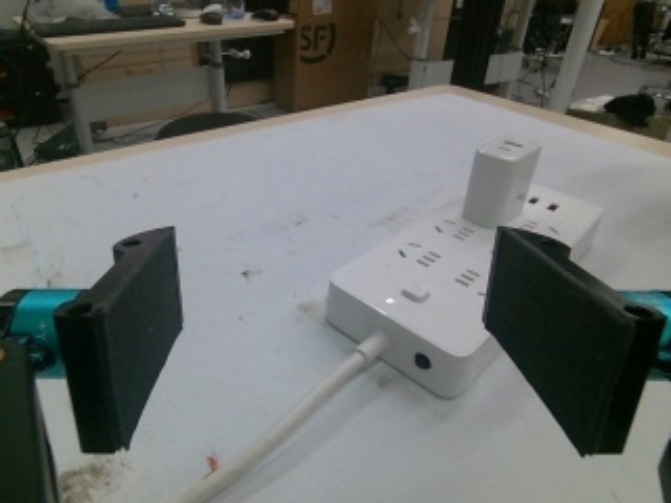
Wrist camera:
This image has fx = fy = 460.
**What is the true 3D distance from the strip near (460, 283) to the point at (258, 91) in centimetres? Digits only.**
272.4

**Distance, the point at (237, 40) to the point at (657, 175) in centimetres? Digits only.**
227.3

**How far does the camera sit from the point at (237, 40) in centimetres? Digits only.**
233.5

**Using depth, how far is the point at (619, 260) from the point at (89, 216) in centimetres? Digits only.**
40.5

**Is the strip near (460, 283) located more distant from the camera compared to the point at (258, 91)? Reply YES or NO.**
NO

